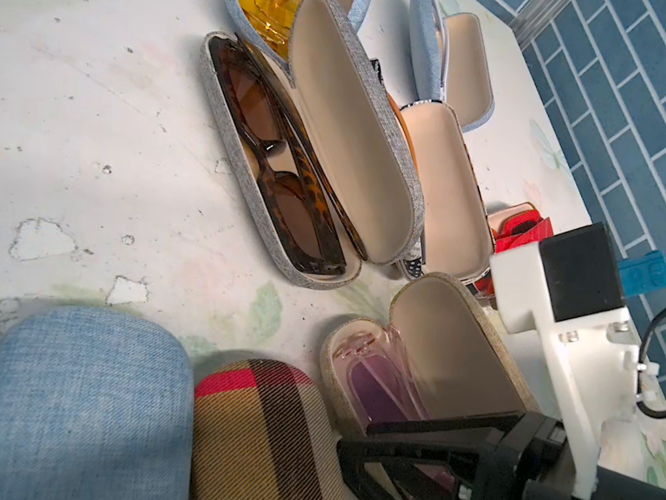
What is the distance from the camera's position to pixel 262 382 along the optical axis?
18.9 centimetres

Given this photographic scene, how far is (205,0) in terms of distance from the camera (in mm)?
336

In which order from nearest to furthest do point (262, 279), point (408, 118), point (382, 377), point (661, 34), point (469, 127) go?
point (382, 377) < point (262, 279) < point (408, 118) < point (469, 127) < point (661, 34)

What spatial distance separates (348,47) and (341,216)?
8.8 centimetres

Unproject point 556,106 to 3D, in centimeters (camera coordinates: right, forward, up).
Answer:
(37.8, 70.8, 22.6)

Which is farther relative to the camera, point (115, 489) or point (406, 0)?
point (406, 0)

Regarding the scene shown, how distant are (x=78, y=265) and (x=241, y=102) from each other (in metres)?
0.122

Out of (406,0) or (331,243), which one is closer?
(331,243)

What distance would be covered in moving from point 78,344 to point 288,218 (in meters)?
0.115

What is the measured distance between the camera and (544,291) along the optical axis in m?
0.147

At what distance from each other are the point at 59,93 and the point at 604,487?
0.950ft

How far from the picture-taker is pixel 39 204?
219mm

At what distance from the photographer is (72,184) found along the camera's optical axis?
230mm

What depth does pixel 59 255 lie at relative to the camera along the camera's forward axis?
212mm

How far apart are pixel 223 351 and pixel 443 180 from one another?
201 mm

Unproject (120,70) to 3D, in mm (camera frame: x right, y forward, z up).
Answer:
(-107, 273, 86)

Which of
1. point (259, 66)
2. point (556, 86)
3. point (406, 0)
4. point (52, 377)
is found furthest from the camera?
point (556, 86)

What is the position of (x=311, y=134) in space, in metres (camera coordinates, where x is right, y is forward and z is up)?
(-0.010, 0.288, 0.064)

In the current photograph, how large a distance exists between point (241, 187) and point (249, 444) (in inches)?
5.41

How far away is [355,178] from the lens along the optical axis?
0.271 metres

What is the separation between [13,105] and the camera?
0.235 metres

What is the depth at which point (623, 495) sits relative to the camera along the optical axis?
0.132m

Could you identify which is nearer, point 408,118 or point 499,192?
point 408,118
